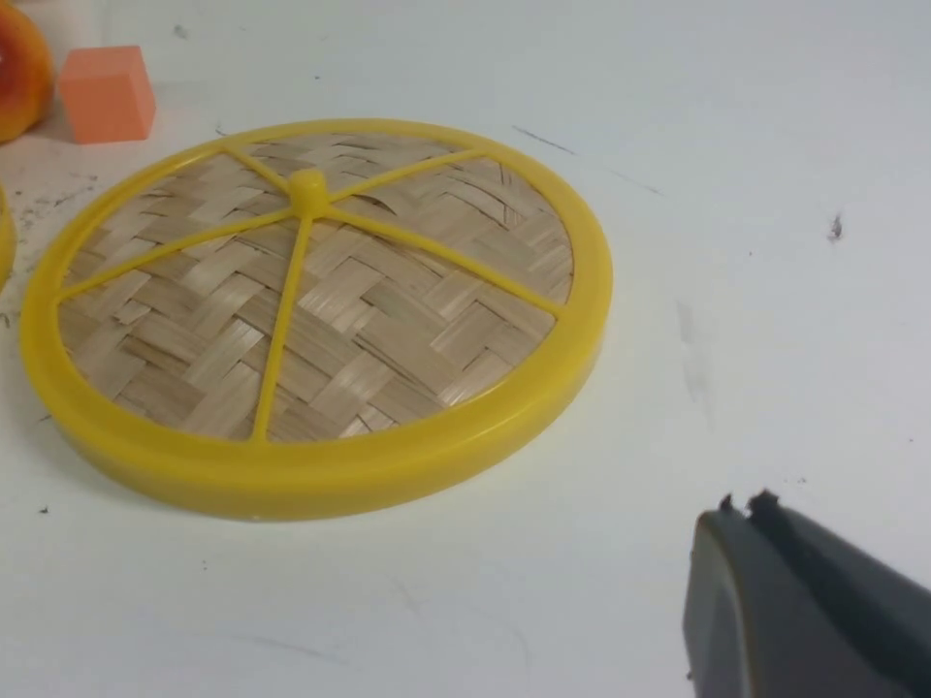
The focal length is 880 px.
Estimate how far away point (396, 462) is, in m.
0.262
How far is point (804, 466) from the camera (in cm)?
27.8
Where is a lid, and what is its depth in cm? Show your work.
Pixel: (319, 301)
Opposite edges: (25, 345), (609, 292)
Size in pixels = sqrt((609 - 25)^2 + (345 - 292)^2) = 586 px
True size ≈ 20.8 cm
Distance from the camera = focal length * true size / size in pixels = 880 * 20.8 / 586 = 31.2 cm
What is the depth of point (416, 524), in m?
0.272
